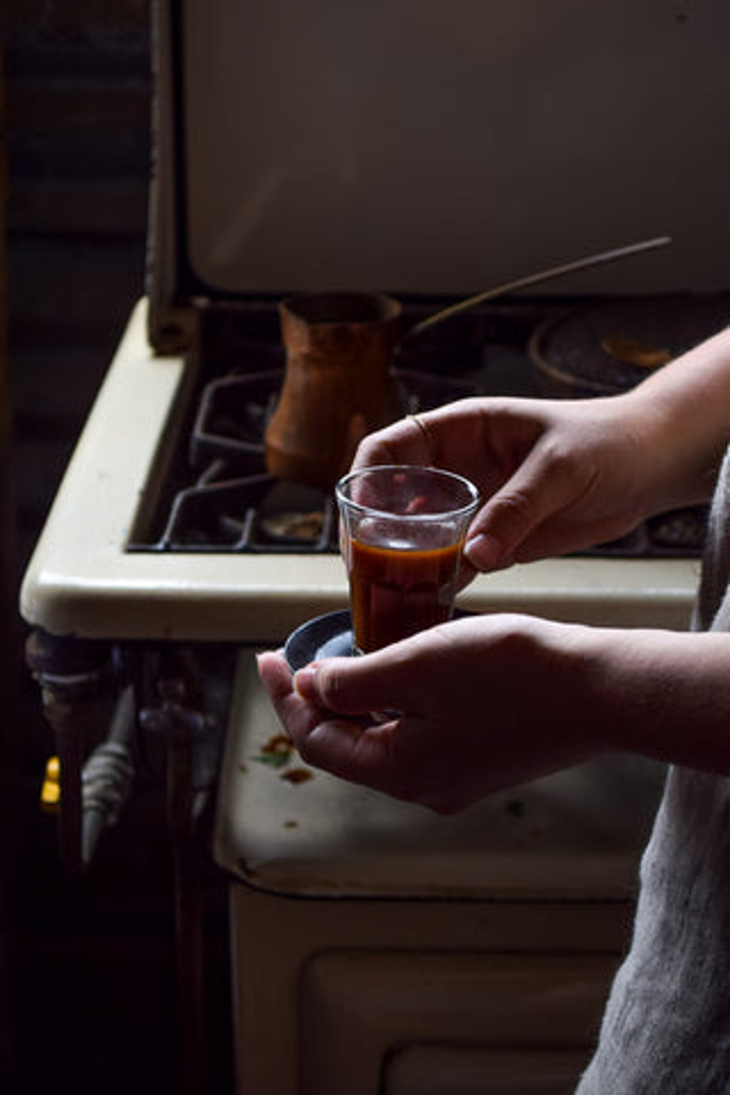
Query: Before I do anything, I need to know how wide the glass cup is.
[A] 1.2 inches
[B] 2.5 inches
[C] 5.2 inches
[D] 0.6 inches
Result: B
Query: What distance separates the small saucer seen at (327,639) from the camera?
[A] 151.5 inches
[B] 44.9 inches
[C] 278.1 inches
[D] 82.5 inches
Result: B
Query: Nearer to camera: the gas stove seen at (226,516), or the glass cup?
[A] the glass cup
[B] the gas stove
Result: A
